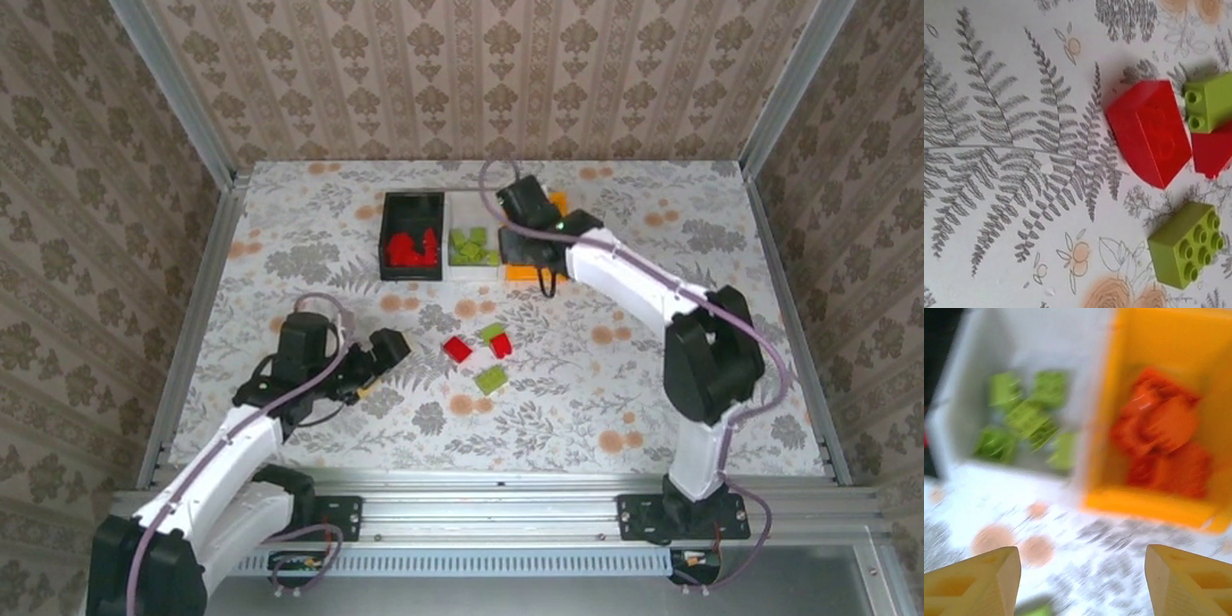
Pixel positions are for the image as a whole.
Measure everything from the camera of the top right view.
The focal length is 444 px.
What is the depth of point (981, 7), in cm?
17.0
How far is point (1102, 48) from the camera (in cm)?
22.1
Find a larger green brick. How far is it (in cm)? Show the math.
Pixel: (1188, 243)
Edge pixels: (1156, 275), (1217, 214)
Span in the image = √((1217 - 1156)² + (275 - 214)²) = 86 px
Physical span ≈ 5.3 cm
Depth = focal length · physical span / span in the image = 444 · 5.3 / 86 = 27.4 cm
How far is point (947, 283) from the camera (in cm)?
16.9
